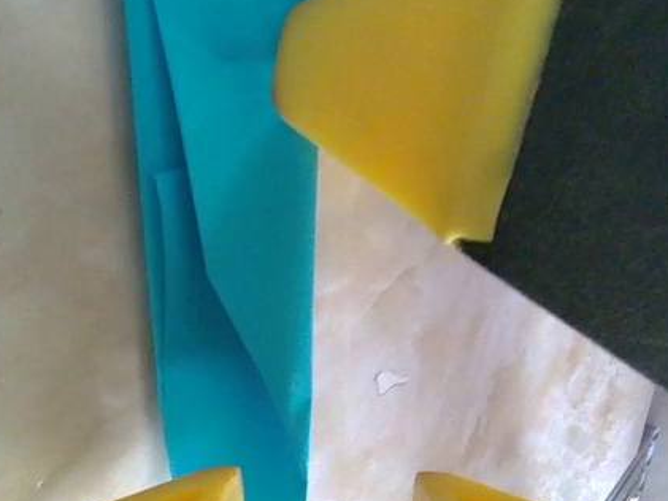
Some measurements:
Question: Camera distance of the spot at pixel [8, 227]?
Answer: 3 in

Question: How far away does the paper near [224, 205] sit from the point where this was shot?
Answer: 4 in

Question: Is it the spot at pixel [297, 198] or the spot at pixel [437, 271] that's farther from the camera?
Answer: the spot at pixel [437, 271]

Question: What's the distance from my viewpoint to the spot at pixel [170, 252]?
Answer: 4 in

Question: Range to the spot at pixel [562, 362]?
Answer: 11 in

Question: In this picture, how far from the camera is the spot at pixel [280, 401]?
Answer: 4 in

